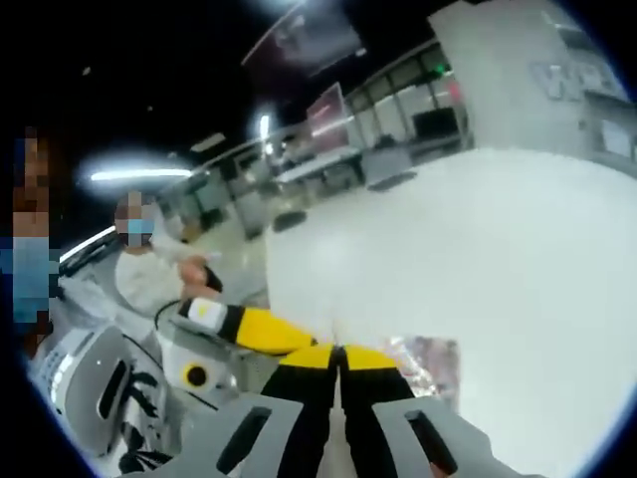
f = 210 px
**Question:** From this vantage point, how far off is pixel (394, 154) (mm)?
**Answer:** Around 2142 millimetres.

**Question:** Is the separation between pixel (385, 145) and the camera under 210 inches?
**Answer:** Yes.

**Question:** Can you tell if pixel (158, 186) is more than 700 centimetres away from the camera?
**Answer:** No.

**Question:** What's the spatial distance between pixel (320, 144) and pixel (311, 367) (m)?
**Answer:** Around 0.897 metres.

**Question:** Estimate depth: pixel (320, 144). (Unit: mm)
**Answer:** Around 829 millimetres.

